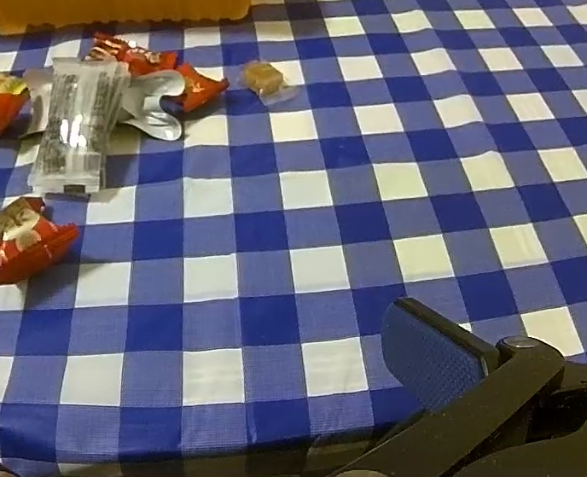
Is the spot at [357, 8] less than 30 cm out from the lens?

No

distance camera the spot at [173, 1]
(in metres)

0.46 m

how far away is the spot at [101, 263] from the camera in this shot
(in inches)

13 in

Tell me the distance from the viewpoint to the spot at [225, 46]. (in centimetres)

46 cm

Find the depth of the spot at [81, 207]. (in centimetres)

35 cm

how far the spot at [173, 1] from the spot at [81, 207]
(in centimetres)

20 cm

